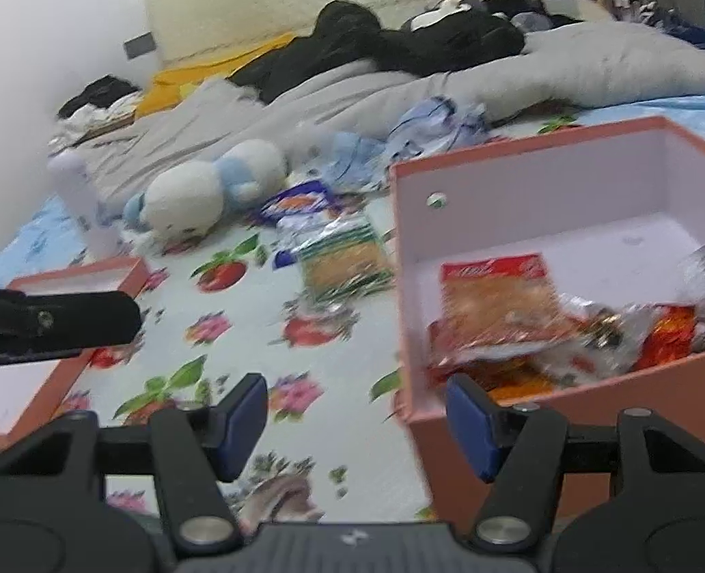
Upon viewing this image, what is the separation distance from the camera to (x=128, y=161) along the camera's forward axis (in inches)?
42.70

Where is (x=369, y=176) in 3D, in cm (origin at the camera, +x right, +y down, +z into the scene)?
(2.4, -15.9, 72.3)

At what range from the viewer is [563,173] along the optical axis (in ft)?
1.606

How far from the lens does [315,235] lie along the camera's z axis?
0.627m

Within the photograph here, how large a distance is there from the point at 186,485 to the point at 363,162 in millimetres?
743

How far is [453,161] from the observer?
49.4 cm

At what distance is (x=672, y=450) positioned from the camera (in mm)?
74

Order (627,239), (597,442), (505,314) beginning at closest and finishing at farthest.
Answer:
1. (597,442)
2. (505,314)
3. (627,239)

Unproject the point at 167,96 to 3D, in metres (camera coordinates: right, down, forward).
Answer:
(-0.723, -0.734, 1.786)

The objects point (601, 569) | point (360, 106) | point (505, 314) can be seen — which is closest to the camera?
point (601, 569)

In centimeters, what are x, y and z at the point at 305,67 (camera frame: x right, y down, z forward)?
(-10.7, -49.4, 106.7)

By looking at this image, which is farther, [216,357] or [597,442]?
[216,357]

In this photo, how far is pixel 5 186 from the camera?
1575 millimetres

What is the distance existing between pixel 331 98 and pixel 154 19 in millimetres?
1586

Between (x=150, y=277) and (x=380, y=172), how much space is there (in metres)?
0.365

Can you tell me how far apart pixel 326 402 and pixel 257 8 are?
1947mm

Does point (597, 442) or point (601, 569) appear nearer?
point (601, 569)

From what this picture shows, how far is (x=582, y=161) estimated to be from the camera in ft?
1.577

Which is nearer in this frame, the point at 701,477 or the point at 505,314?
the point at 701,477

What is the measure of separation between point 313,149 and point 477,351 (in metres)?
0.523

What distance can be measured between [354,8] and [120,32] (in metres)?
1.411

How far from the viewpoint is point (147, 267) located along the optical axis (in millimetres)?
688

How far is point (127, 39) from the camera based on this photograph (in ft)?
6.648
